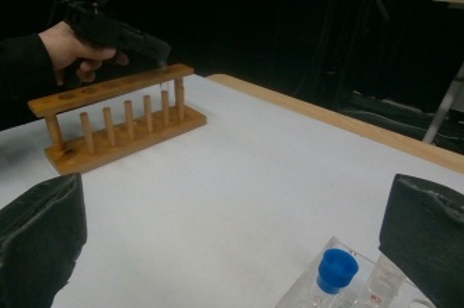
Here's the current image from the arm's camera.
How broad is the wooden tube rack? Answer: 103 millimetres.
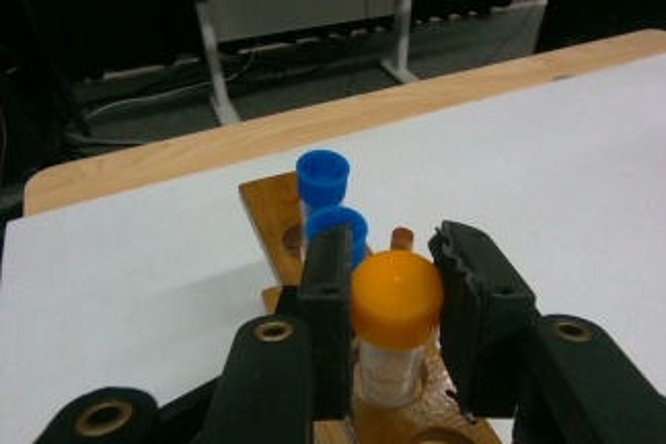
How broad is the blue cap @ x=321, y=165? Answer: 13 millimetres.
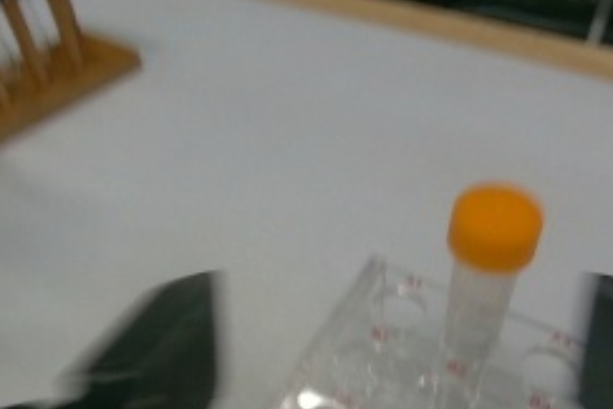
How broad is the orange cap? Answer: 20 millimetres.
